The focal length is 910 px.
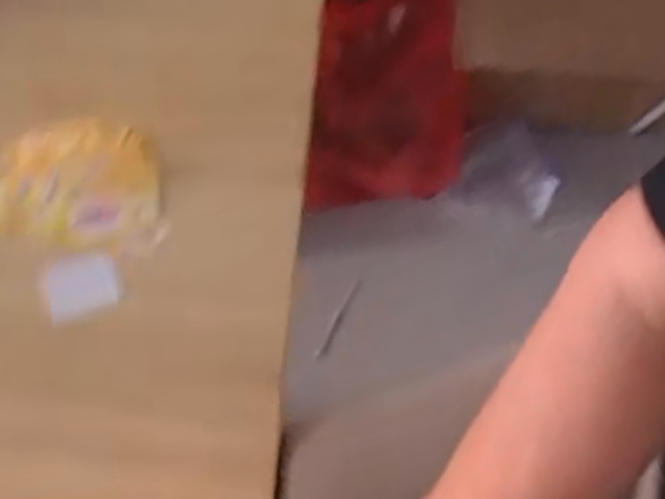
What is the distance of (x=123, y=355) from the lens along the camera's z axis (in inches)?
19.69

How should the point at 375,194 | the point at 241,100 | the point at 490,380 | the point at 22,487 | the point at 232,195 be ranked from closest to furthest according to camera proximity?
1. the point at 22,487
2. the point at 490,380
3. the point at 232,195
4. the point at 241,100
5. the point at 375,194

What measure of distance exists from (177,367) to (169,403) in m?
0.021

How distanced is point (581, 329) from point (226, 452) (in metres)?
0.204

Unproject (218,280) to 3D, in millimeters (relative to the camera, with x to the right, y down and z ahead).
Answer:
(-68, 18, 538)

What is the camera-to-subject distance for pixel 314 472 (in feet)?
1.550

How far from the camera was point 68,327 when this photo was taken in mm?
513

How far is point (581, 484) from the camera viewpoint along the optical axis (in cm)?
35.0

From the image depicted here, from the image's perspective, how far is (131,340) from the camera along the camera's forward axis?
50.8 cm

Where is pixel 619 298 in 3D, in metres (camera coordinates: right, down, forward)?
(0.107, 0.018, 0.348)

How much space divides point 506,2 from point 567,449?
880 millimetres

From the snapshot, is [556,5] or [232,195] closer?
[232,195]

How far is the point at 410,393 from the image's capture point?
500mm

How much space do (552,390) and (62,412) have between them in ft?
0.855

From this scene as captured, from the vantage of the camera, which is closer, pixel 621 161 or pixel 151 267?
pixel 151 267

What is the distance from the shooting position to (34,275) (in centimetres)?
53.8

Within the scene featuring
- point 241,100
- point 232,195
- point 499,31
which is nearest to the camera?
point 232,195

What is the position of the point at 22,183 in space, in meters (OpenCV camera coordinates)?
(-0.200, -0.043, 0.577)

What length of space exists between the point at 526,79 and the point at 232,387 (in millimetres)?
838

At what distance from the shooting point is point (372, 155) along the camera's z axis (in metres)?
1.288

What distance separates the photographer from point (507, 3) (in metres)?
1.135

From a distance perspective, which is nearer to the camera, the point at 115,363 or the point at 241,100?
the point at 115,363

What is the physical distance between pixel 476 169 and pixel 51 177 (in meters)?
0.783
